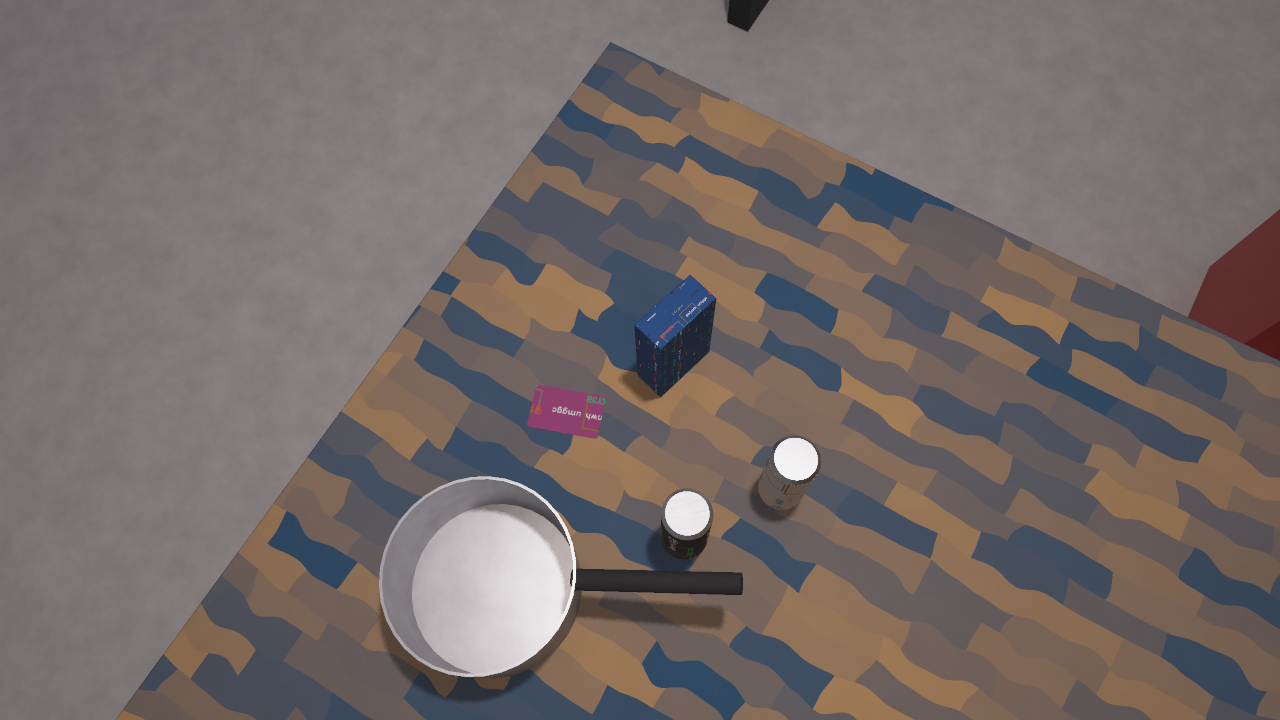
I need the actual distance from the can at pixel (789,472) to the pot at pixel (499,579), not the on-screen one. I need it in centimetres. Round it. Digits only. 35
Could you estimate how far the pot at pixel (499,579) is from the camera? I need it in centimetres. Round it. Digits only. 107
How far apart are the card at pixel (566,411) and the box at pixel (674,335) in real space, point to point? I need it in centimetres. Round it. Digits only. 21
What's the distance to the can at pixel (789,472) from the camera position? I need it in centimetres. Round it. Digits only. 97
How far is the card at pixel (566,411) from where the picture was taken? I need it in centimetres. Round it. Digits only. 114
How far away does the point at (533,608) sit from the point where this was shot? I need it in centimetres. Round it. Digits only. 106
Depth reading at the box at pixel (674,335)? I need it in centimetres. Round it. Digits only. 100
